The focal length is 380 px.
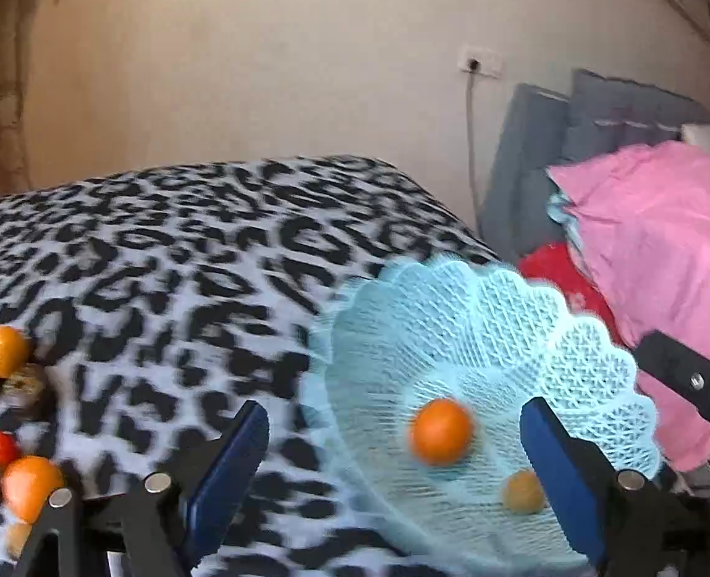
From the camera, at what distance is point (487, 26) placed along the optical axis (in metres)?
1.01

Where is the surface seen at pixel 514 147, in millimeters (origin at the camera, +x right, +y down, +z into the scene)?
(565, -519, 1225)

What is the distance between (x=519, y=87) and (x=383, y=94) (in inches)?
20.25

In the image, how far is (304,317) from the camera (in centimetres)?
28.4

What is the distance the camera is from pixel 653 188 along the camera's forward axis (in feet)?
2.96

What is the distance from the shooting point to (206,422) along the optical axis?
0.21m

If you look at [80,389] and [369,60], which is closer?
[80,389]

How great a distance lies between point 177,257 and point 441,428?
26.2 cm

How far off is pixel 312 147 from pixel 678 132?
1582 millimetres

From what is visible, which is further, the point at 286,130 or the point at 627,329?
the point at 286,130

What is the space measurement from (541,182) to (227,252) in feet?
3.79

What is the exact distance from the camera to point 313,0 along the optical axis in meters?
0.88

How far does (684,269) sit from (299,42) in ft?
4.01

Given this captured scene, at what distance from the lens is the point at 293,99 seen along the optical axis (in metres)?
1.05

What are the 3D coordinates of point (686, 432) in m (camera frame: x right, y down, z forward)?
(0.793, 0.346, 0.608)

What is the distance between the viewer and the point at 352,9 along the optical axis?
3.007 ft

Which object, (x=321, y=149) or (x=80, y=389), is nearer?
(x=80, y=389)

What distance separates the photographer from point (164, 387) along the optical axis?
8.65 inches

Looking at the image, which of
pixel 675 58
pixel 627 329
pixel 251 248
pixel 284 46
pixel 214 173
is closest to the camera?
pixel 251 248

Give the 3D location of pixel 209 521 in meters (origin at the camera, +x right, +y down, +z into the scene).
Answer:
(-0.033, 0.050, 0.068)

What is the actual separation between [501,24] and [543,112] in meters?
0.36

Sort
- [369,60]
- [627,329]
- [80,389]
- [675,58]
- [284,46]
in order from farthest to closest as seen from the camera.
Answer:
1. [675,58]
2. [369,60]
3. [284,46]
4. [627,329]
5. [80,389]

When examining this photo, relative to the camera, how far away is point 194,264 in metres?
0.31
